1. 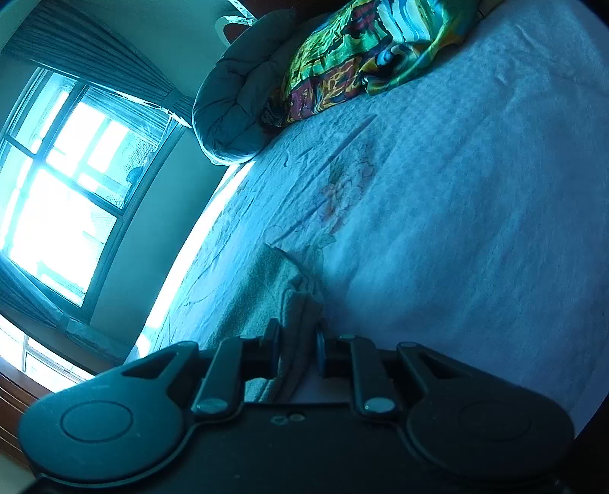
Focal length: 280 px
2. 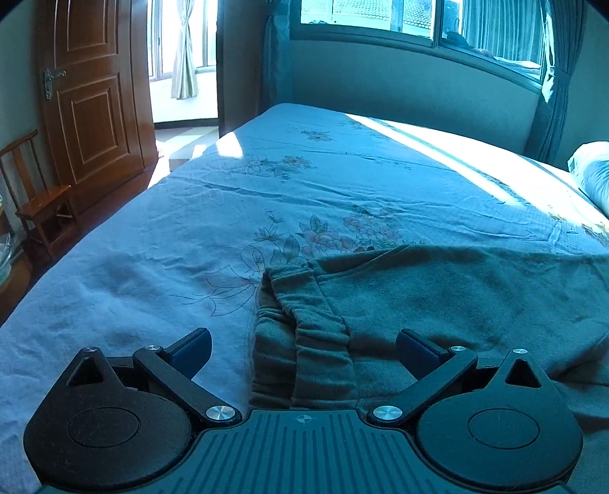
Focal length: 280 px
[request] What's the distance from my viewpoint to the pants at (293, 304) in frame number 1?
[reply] 0.128 m
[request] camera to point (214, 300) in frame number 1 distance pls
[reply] 0.362 m
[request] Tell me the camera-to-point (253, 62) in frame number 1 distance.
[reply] 0.636 m
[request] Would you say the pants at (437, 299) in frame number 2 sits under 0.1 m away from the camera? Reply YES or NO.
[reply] NO
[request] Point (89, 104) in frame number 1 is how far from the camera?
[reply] 1.402 m
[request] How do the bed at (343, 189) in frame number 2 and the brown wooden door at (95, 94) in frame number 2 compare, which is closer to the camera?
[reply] the bed
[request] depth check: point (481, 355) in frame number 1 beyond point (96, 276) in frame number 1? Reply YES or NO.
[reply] NO
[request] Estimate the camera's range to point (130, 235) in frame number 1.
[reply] 1.619 m
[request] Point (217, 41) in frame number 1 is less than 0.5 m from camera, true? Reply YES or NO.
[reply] NO
